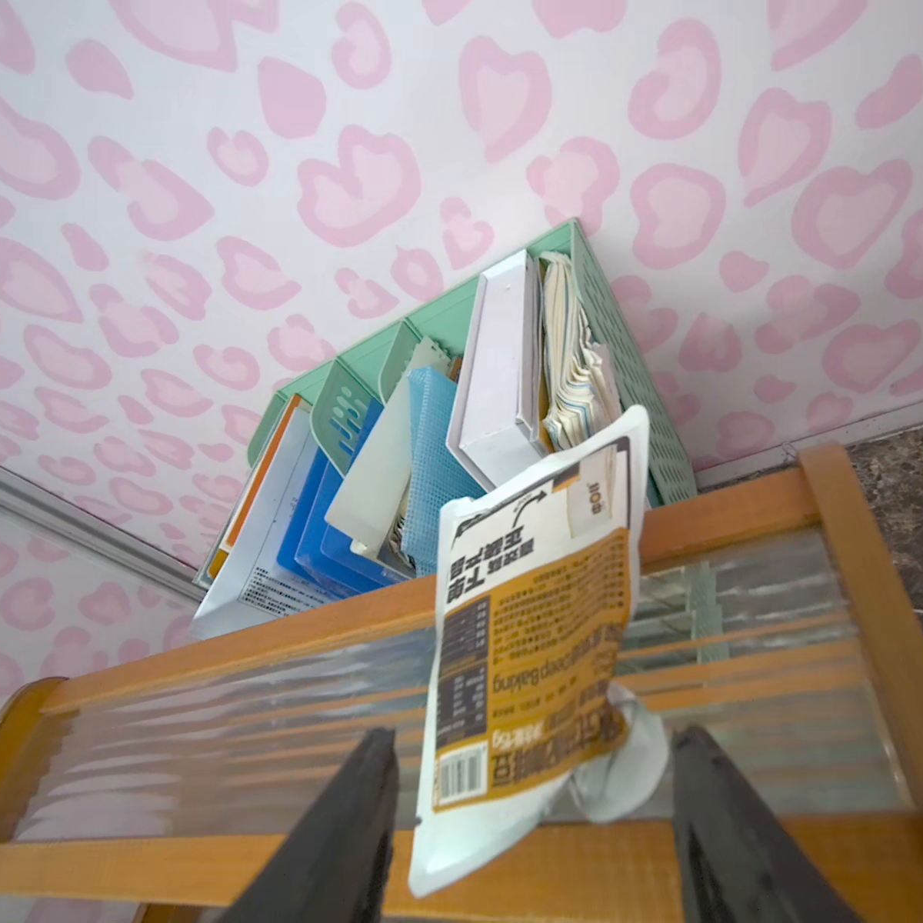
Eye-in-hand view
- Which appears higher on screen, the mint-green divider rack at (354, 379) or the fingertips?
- the mint-green divider rack at (354, 379)
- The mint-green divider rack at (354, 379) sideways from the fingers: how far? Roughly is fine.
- left 7 inches
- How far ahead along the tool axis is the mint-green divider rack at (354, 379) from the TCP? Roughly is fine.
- 16 inches
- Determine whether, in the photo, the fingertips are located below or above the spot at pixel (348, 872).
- above
